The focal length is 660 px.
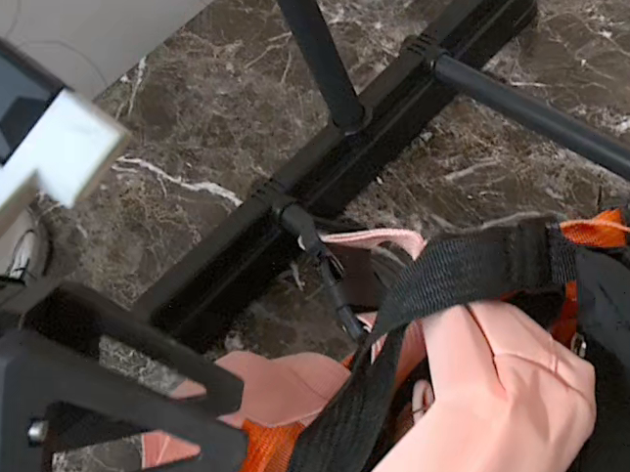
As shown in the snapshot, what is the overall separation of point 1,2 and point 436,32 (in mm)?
375

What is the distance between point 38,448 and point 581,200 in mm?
343

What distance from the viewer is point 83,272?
568 mm

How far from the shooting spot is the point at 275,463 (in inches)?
14.11

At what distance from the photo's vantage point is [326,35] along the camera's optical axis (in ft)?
1.491

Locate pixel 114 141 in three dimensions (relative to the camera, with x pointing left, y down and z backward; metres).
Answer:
(0.054, -0.024, -0.233)

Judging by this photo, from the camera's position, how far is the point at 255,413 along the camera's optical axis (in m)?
0.354

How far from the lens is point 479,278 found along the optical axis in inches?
9.28

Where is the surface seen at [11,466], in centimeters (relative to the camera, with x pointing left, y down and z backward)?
(8.7, 6.7, -22.8)

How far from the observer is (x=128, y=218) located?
0.586 m

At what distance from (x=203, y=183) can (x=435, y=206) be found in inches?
7.60

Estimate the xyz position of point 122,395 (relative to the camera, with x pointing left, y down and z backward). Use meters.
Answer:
(0.059, 0.051, -0.240)

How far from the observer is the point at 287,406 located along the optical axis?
35.4cm

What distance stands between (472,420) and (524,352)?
0.099 ft

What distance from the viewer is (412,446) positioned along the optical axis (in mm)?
216

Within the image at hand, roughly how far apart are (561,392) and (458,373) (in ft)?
0.118

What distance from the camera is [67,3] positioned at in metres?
0.722

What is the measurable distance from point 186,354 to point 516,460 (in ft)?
0.551
